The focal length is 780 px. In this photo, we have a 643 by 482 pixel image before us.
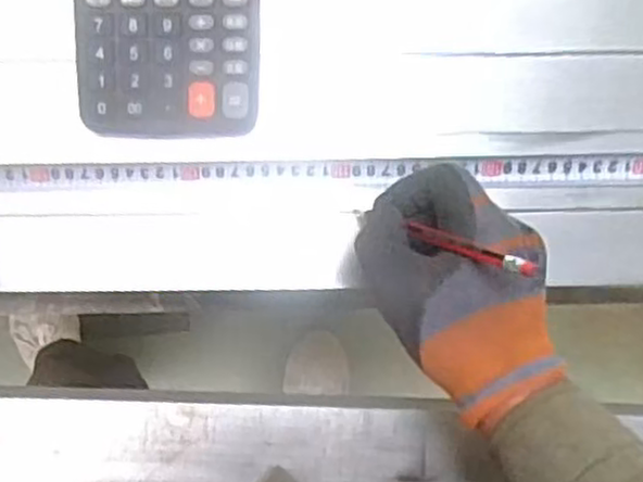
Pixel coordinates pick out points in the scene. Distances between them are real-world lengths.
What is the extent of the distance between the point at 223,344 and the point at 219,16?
0.868 meters

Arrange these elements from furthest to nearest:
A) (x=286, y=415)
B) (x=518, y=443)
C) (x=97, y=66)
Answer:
1. (x=286, y=415)
2. (x=97, y=66)
3. (x=518, y=443)

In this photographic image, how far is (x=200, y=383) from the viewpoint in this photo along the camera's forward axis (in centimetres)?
129.0

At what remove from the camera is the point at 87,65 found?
0.491m

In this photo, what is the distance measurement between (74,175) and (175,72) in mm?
95

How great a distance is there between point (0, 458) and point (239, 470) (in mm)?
167

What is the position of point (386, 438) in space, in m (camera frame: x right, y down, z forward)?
(0.044, 0.137, 0.544)

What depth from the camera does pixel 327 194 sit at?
1.737ft

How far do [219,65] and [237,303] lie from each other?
0.832 metres

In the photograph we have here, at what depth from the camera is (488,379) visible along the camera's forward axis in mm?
425

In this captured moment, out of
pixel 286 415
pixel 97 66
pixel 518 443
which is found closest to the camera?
pixel 518 443

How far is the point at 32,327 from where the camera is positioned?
1.195m

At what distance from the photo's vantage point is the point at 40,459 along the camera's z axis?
51.9 cm

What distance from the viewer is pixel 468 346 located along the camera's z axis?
423 millimetres

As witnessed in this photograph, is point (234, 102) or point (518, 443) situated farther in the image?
point (234, 102)

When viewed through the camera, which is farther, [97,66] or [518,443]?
[97,66]

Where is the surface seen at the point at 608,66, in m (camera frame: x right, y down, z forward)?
(0.186, -0.113, 0.546)

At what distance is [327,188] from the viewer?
528 millimetres

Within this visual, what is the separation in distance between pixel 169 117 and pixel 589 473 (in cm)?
31.8

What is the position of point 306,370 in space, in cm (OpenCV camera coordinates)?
(-2.7, 21.6, 129.3)

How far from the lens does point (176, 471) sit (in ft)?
1.731

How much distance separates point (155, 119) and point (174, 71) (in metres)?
0.033
